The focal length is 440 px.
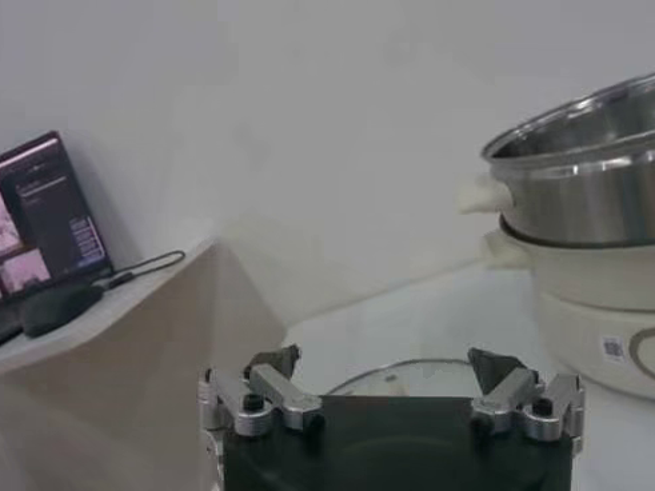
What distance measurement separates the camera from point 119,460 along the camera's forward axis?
101.1 cm

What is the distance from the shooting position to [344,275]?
30.62 inches

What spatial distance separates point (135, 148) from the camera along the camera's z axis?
2.553 feet

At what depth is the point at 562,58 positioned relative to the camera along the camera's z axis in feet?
1.993

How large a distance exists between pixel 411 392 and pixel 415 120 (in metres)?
0.410

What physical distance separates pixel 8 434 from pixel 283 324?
715 mm

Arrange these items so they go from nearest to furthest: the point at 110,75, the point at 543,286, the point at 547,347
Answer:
1. the point at 543,286
2. the point at 547,347
3. the point at 110,75

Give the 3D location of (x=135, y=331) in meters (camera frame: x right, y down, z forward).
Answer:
(-0.373, 0.168, 0.893)

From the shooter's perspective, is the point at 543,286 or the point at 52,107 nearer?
the point at 543,286

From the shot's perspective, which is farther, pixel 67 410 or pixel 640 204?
pixel 67 410

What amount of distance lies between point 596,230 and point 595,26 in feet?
1.527

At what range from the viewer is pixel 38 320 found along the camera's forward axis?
0.543m

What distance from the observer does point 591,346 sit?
0.344 metres

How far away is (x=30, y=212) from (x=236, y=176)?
0.372m

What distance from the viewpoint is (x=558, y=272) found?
0.342 metres

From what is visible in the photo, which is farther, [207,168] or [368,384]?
[207,168]

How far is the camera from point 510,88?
634mm

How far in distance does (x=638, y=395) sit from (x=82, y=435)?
3.535 feet

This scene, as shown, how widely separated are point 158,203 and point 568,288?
0.684 meters

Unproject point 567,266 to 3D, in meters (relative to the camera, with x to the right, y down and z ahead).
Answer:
(0.189, 0.016, 0.328)

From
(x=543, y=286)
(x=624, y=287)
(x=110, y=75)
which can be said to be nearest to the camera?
(x=624, y=287)

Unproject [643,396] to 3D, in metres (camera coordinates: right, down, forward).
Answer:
(0.263, 0.126, 0.338)

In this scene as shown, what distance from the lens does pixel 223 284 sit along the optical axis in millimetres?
830
